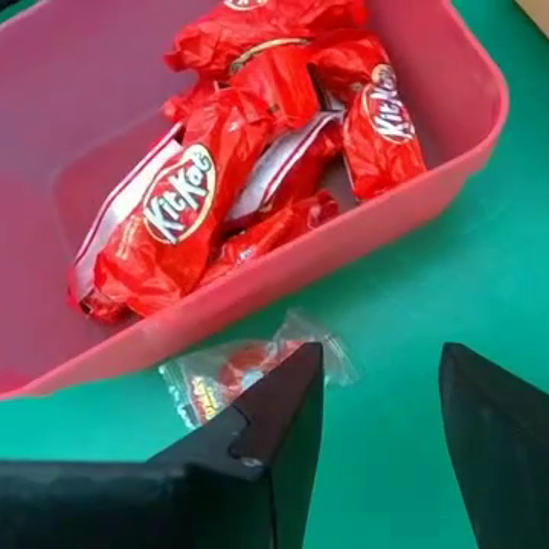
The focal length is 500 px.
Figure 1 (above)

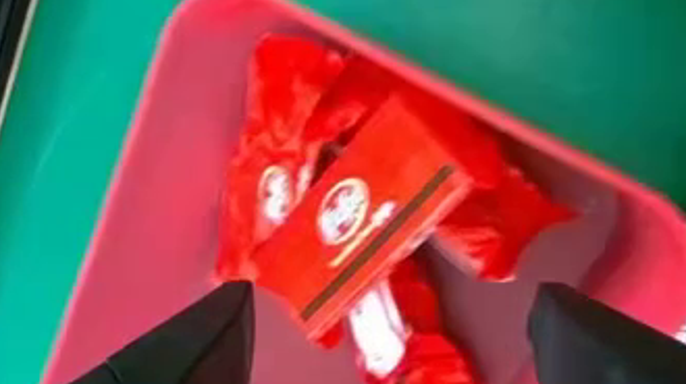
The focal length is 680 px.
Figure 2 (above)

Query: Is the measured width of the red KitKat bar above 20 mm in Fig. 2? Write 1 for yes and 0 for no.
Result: 1
